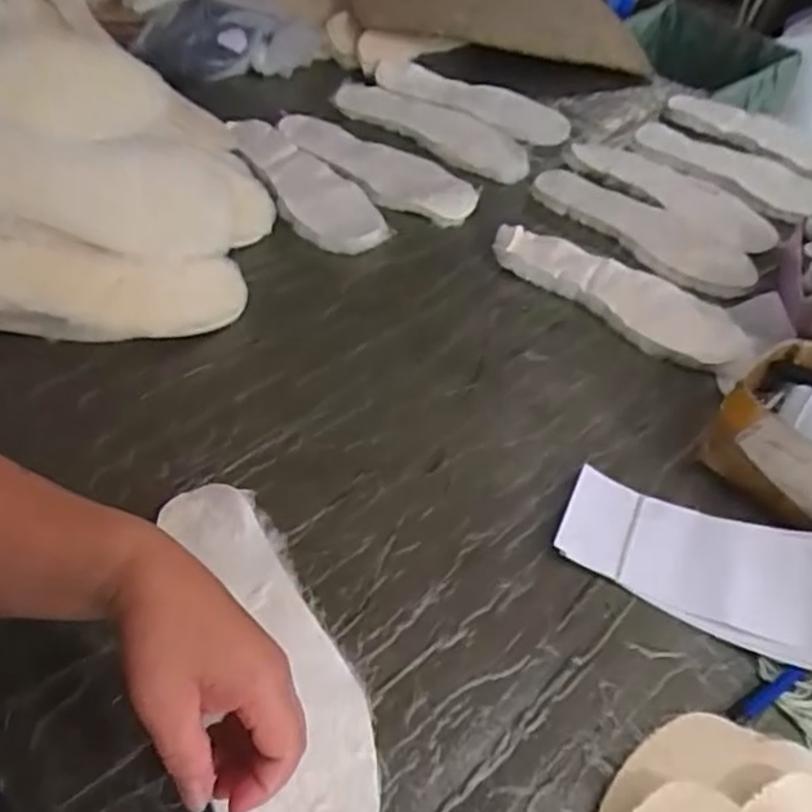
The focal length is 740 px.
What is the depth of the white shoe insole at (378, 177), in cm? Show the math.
Edge pixels: (277, 127), (477, 203)
Real size ≈ 25.7 cm
Size in the image = √((477 - 277)² + (203 - 127)²) = 214 px
Distance from the camera = focal length · real size / size in the image = 740 · 25.7 / 214 = 88.9 cm
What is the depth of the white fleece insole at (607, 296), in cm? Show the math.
Edge pixels: (494, 239), (739, 357)
Real size ≈ 28.2 cm
Size in the image = √((739 - 494)² + (357 - 239)²) = 272 px
Distance from the camera = focal length · real size / size in the image = 740 · 28.2 / 272 = 76.7 cm
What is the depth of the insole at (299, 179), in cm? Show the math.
Edge pixels: (227, 123), (389, 237)
Real size ≈ 22.3 cm
Size in the image = √((389 - 227)² + (237 - 123)²) = 198 px
Distance from the camera = focal length · real size / size in the image = 740 · 22.3 / 198 = 83.3 cm
